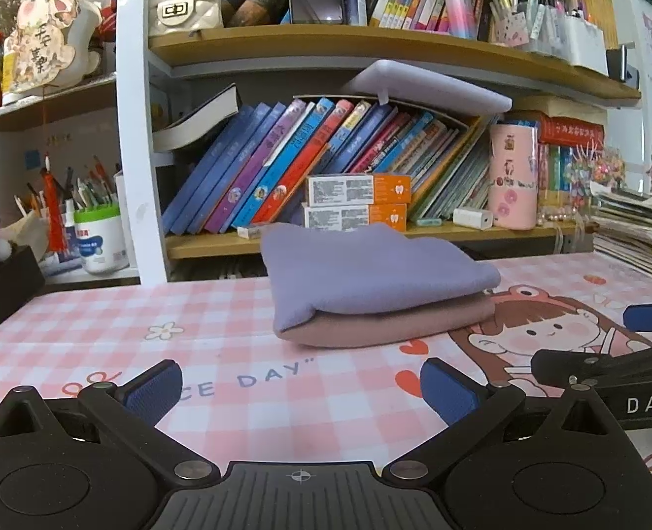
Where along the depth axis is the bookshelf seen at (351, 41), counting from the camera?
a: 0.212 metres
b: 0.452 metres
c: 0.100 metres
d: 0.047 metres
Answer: b: 0.452 metres
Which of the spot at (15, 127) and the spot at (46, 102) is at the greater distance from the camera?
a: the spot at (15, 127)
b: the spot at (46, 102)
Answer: a: the spot at (15, 127)
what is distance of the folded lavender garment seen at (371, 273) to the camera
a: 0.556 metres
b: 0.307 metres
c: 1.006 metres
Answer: b: 0.307 metres
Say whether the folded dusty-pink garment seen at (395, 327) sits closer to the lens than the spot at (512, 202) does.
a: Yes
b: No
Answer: a: Yes
